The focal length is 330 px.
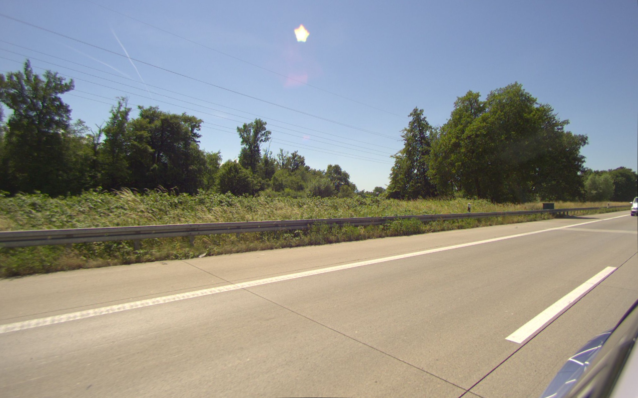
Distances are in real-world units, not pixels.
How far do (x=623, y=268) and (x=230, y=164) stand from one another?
77800mm

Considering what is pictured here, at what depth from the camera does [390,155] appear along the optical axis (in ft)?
186

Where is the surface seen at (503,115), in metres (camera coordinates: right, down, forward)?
(18.62, -7.60, 32.48)

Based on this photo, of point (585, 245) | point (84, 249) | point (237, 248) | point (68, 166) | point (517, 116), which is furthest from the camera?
point (68, 166)

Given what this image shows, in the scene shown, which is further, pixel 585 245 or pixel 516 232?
pixel 516 232

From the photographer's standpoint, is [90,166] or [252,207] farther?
[90,166]

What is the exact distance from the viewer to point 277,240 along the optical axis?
394 inches

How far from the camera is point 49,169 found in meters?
67.7

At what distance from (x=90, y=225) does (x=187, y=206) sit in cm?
443

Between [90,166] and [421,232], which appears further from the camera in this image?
[90,166]

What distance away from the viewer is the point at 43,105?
69.5 m

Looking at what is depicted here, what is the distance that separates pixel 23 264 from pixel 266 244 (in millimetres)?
5298

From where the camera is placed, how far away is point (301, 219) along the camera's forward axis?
11042 mm

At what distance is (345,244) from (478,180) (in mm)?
28443

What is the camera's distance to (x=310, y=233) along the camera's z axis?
10502 mm

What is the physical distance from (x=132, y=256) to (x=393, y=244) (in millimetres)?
7098

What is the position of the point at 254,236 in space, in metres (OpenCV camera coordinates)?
(-1.84, 1.23, 10.07)

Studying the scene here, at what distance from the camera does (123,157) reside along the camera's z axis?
78128mm

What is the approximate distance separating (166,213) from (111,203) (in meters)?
1.80

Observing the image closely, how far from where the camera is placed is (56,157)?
225 feet

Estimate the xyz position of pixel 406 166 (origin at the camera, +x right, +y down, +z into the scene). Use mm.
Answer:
(13820, -4151, 49840)

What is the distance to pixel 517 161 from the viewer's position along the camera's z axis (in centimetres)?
3163

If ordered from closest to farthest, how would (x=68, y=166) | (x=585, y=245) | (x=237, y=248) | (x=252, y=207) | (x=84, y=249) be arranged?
(x=84, y=249)
(x=237, y=248)
(x=585, y=245)
(x=252, y=207)
(x=68, y=166)
